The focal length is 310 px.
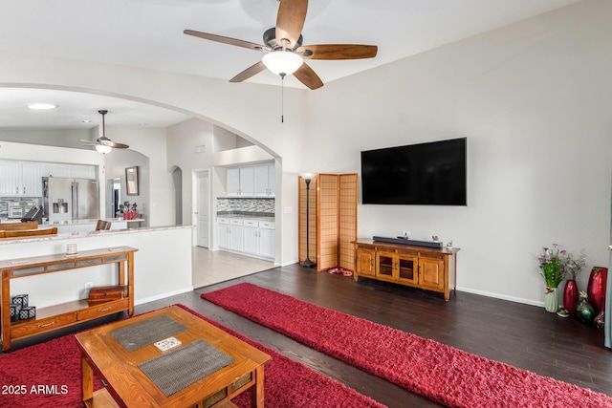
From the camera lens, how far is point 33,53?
3234 mm

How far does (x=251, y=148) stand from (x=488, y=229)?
472cm

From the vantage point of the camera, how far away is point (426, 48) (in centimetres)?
447

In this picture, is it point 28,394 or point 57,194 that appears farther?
point 57,194

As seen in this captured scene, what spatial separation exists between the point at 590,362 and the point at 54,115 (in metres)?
8.97

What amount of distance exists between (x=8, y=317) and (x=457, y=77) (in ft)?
18.9

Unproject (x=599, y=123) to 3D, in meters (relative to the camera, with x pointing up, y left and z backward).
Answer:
(0.88, -3.22, -3.36)

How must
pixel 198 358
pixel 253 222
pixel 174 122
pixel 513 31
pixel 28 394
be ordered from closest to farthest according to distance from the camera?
1. pixel 198 358
2. pixel 28 394
3. pixel 513 31
4. pixel 253 222
5. pixel 174 122

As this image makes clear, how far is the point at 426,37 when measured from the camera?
405cm

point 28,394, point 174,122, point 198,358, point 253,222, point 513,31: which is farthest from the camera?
point 174,122

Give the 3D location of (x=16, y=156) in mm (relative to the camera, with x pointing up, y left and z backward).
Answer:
(992, 5999, -6336)

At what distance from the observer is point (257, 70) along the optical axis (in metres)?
3.07

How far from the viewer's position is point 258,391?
5.69 ft

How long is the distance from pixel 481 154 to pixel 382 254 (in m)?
1.94

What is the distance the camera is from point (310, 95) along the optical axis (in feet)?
20.2

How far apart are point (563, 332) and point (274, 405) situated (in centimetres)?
299

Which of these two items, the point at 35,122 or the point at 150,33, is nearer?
the point at 150,33

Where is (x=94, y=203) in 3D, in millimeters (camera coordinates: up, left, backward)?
(24, 5286, -7625)

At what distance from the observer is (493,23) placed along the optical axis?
12.5 ft

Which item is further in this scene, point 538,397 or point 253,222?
point 253,222

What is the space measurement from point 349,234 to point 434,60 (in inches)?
122

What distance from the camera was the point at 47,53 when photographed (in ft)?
10.7

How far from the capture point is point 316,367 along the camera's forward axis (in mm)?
2496
